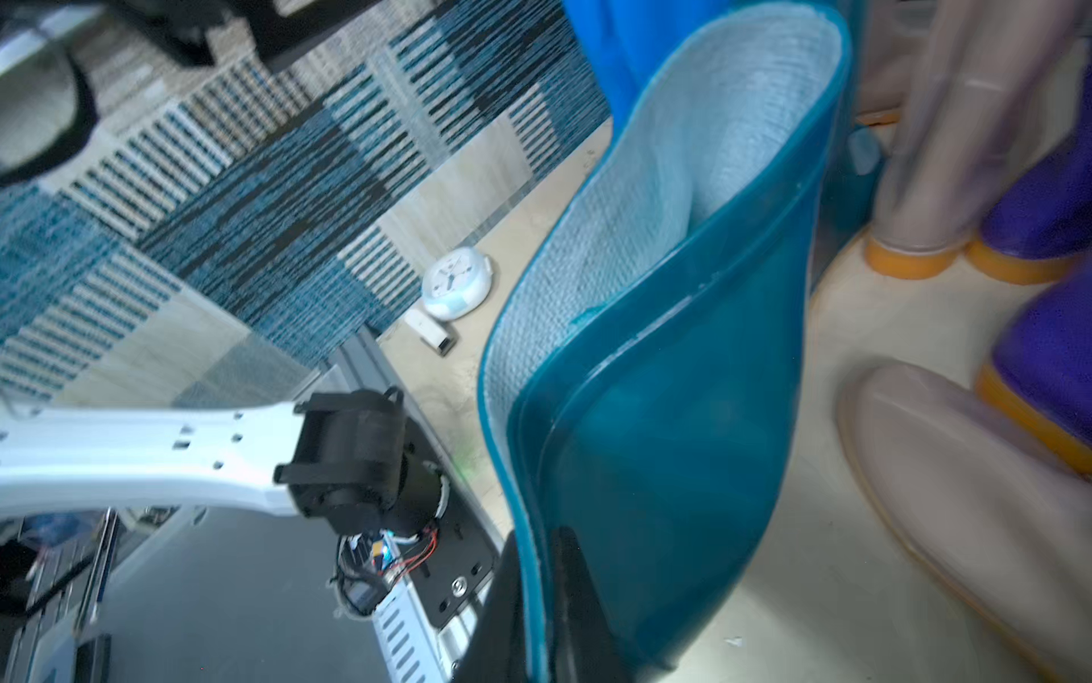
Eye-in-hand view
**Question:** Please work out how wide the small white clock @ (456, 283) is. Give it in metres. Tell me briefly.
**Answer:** The small white clock @ (456, 283) is roughly 0.103 m across.

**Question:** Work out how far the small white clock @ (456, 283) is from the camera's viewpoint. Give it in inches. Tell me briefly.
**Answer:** The small white clock @ (456, 283) has a depth from the camera of 20.1 in.

